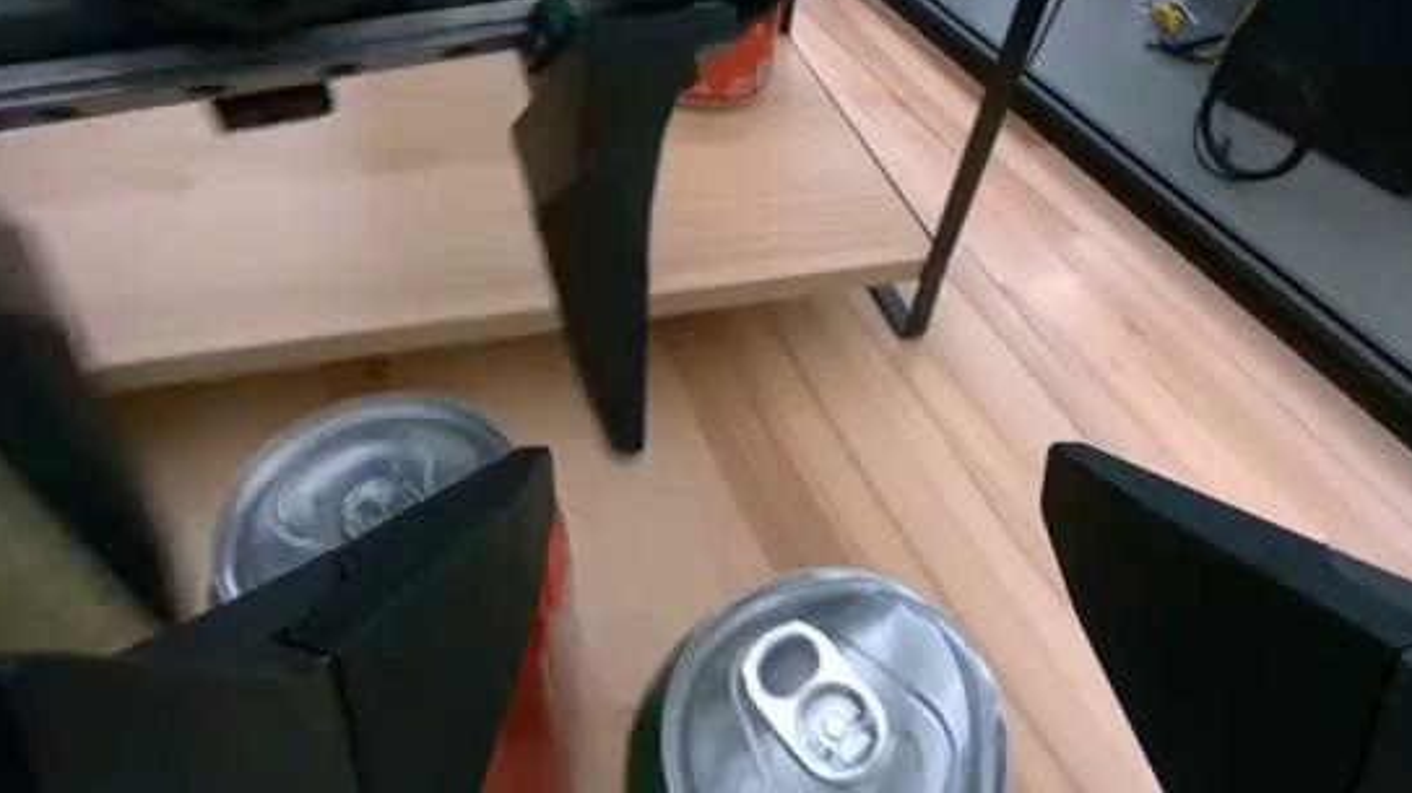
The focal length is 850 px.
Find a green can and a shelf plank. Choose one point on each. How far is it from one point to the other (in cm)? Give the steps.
Green can: pixel (825, 690), depth ≈ 12.9 cm
Shelf plank: pixel (310, 243), depth ≈ 31.5 cm
Offset in the image plane ≈ 19.3 cm
Depth offset = 31.5 - 12.9 = 18.6 cm
Distance = sqrt(offset in the image plane^2 + depth offset^2) = sqrt(19.3^2 + 18.6^2) = 26.8 cm
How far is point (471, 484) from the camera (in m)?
0.091
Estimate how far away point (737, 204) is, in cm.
35.5
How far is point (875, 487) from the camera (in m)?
0.312
